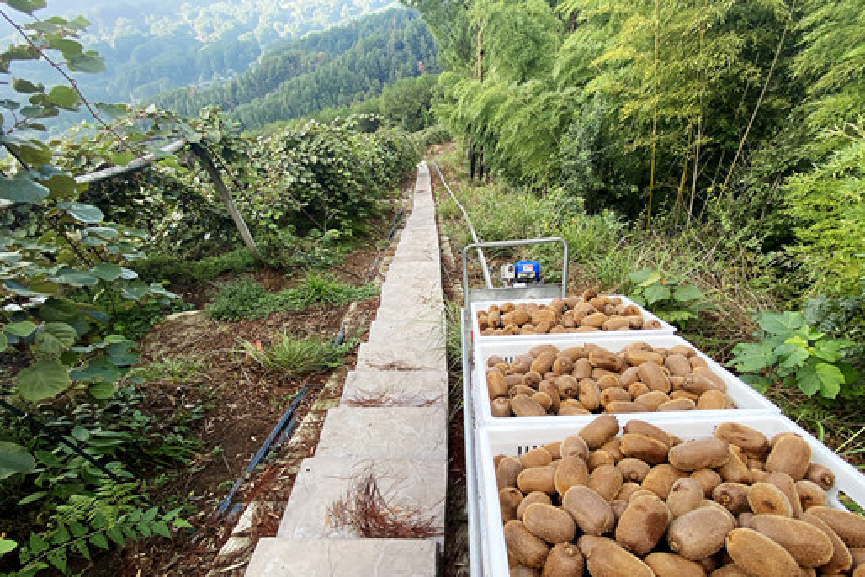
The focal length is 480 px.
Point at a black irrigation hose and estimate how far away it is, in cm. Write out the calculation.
Location: (265, 449)
Opposite edges: (214, 517), (308, 387)
Size in the image = √((308 − 214)² + (517 − 387)²) = 160 px
True size ≈ 42.1 cm
Depth = focal length × true size ÷ size in the image = 480 × 42.1 ÷ 160 = 126.3 cm
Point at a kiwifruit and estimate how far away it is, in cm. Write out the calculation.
Location: (796, 539)
Opposite edges: (754, 517), (830, 555)
Size in the image = √((830 − 754)² + (555 − 517)²) = 85 px
True size ≈ 8.0 cm
Depth = focal length × true size ÷ size in the image = 480 × 8.0 ÷ 85 = 45.2 cm
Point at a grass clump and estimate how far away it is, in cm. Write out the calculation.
Location: (297, 354)
Opposite edges: (239, 350), (349, 352)
Size in the image = √((349 − 239)² + (352 − 350)²) = 110 px
True size ≈ 34.8 cm
Depth = focal length × true size ÷ size in the image = 480 × 34.8 ÷ 110 = 151.9 cm
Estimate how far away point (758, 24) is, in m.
1.954
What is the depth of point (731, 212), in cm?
196.1
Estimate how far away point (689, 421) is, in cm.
64.4
